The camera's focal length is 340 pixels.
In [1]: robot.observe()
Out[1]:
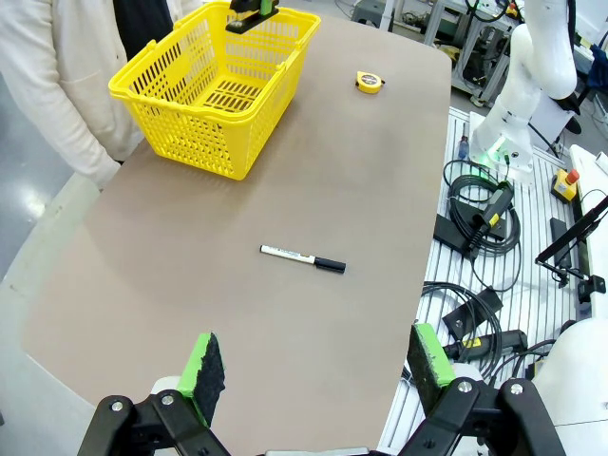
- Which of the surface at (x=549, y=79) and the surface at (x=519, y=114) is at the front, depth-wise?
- The surface at (x=549, y=79)
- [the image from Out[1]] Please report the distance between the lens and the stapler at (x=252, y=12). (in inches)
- Approximately 21.9 inches
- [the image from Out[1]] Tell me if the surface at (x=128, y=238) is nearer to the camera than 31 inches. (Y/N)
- Y
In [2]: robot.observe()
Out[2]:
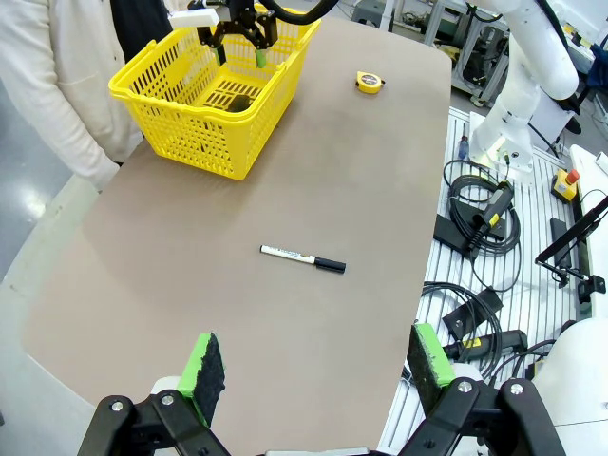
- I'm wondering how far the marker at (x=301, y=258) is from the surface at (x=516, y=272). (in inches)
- Approximately 22.1 inches
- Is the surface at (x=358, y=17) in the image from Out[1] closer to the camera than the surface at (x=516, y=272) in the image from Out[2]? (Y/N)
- N
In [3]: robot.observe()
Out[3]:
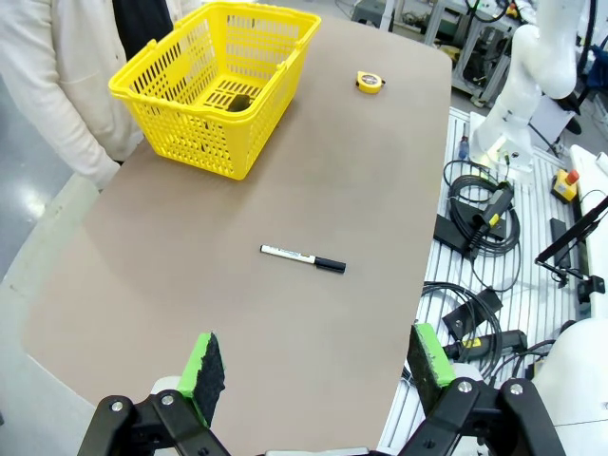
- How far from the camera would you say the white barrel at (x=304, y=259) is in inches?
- Approximately 21.1 inches
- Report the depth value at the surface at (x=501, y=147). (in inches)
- Approximately 33.6 inches
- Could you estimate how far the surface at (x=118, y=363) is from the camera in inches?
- Approximately 17.1 inches
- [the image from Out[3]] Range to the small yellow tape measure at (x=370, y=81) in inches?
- Approximately 29.6 inches
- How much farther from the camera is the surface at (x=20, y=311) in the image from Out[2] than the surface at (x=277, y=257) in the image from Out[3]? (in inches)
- 28.4 inches
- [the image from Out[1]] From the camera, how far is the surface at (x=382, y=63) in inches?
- Approximately 32.7 inches
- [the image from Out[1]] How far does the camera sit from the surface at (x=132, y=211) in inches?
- Approximately 21.6 inches
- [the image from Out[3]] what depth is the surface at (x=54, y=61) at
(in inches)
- Approximately 16.5 inches
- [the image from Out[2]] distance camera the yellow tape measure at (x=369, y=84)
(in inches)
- Approximately 29.3 inches
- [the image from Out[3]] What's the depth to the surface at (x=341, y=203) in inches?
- Approximately 23.6 inches
